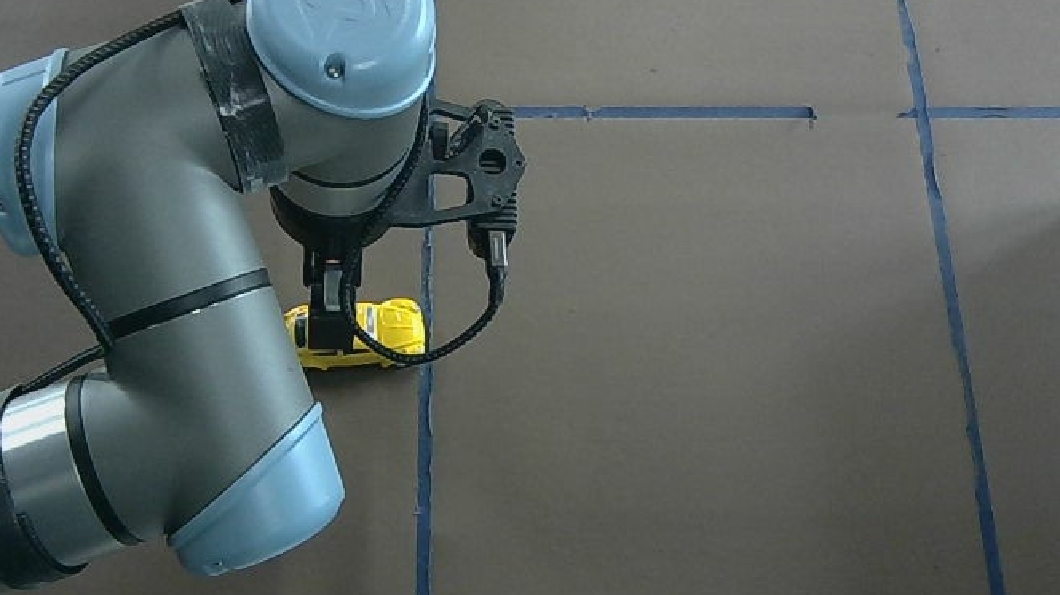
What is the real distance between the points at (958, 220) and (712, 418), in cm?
25.4
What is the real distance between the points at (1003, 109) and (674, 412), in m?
0.375
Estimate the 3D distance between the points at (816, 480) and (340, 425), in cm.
34.3
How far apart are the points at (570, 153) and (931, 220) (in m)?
0.283
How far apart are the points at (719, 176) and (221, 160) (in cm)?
52.8
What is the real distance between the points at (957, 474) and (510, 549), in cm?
32.5
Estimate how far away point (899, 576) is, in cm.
77.3
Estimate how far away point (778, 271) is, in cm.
85.3
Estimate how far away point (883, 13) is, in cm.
93.6
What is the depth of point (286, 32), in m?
0.434
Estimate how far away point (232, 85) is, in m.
0.447
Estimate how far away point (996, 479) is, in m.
0.796
